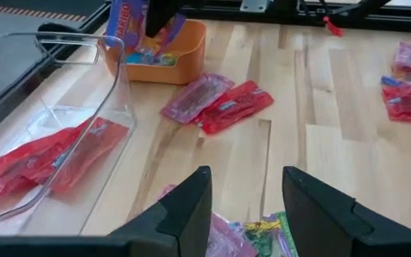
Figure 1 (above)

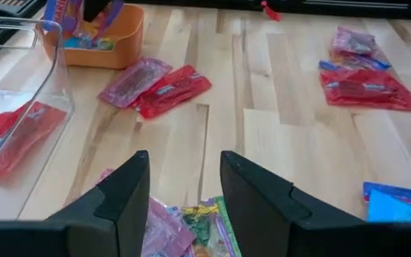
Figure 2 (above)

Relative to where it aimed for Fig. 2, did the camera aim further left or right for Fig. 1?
left
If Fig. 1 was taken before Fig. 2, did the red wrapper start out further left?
no
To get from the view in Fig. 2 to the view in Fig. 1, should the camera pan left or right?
left
